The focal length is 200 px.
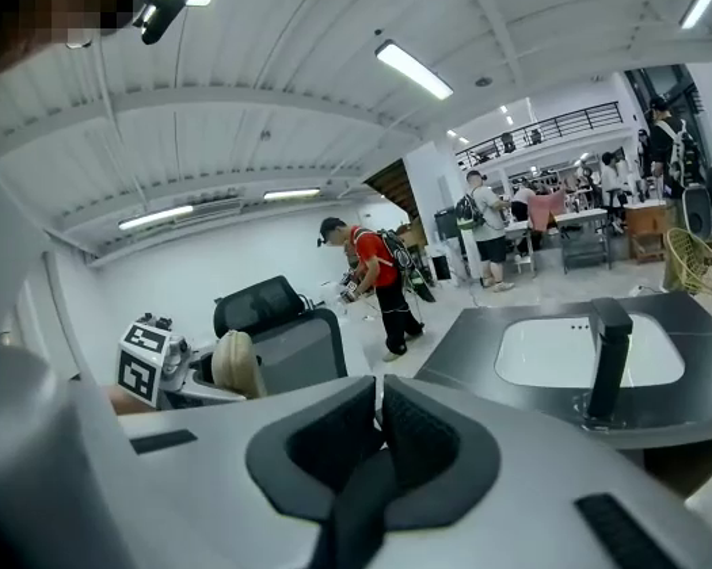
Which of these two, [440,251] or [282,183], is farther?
[282,183]

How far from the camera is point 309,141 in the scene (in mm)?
2822

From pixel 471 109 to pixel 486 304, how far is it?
304.4 centimetres

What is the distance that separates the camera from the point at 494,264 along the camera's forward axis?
247.0 centimetres

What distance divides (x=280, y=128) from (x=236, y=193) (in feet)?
6.361

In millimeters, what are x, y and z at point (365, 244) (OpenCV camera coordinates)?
(72, -320, 1625)

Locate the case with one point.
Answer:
(238, 362)

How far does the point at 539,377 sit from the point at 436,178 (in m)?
4.941

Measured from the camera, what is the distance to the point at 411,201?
5074 mm

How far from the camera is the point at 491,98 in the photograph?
200.6 centimetres

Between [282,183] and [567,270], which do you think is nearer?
[567,270]

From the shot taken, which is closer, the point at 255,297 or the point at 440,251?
the point at 255,297

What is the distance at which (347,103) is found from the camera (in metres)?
2.103

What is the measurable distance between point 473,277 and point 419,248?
1.283m

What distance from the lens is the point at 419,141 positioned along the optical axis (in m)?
3.182

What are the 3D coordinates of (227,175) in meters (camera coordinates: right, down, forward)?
(-2.120, -1.720, 2.867)

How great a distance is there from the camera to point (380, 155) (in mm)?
3848

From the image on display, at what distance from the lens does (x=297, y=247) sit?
196.84 inches
